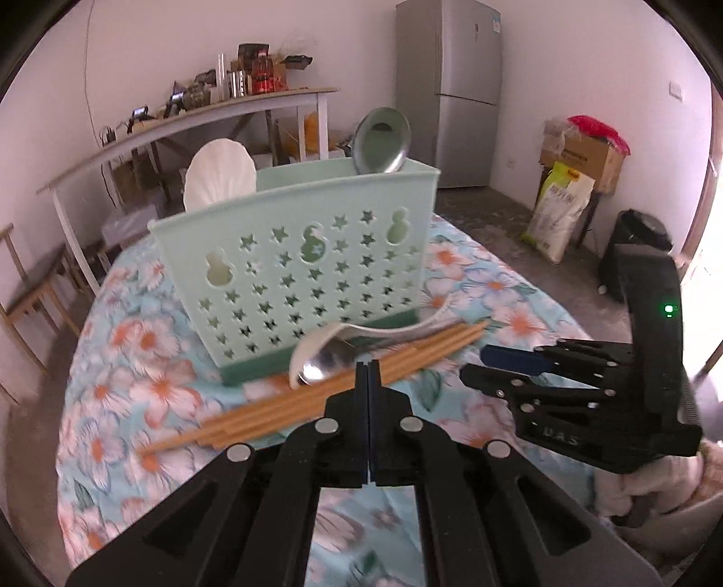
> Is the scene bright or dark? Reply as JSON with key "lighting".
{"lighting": "bright"}
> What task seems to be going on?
sorting utensils with a basket
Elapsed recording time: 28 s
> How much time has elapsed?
The elapsed recording time is 28 s.
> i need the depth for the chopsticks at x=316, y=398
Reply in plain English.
The depth of the chopsticks at x=316, y=398 is 180 millimetres.
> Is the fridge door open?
no, it's closed
